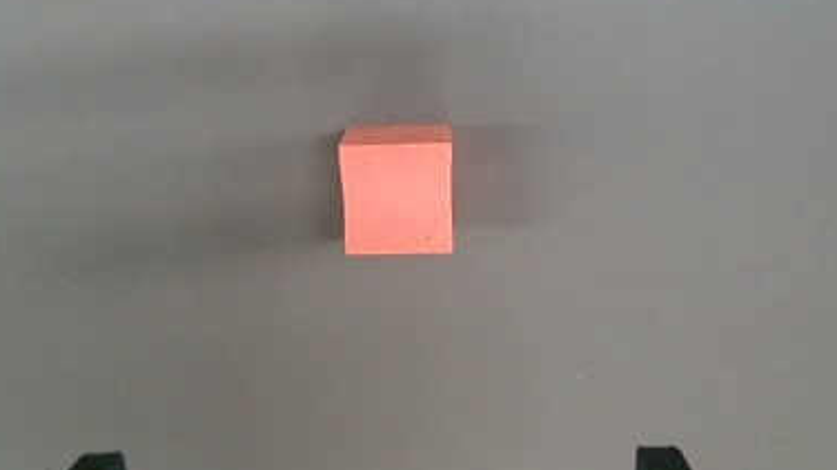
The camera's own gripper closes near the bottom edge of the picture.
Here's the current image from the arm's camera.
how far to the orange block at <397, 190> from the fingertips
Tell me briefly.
roughly 30.9 centimeters
